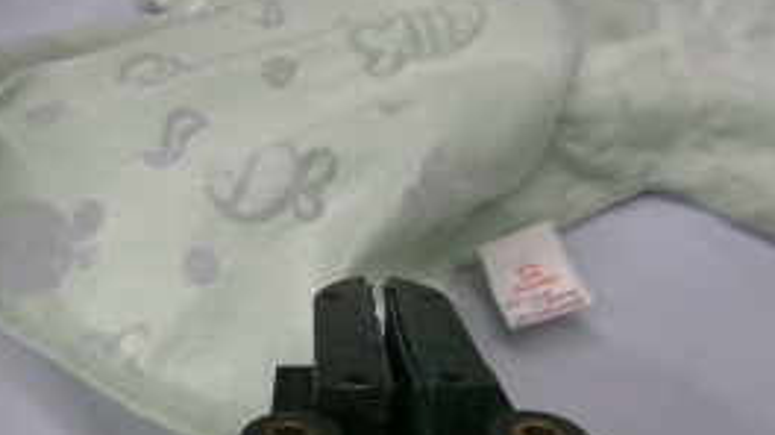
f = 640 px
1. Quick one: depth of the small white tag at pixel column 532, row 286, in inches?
6 in or so.
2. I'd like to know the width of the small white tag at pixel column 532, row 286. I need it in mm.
It measures about 21 mm.
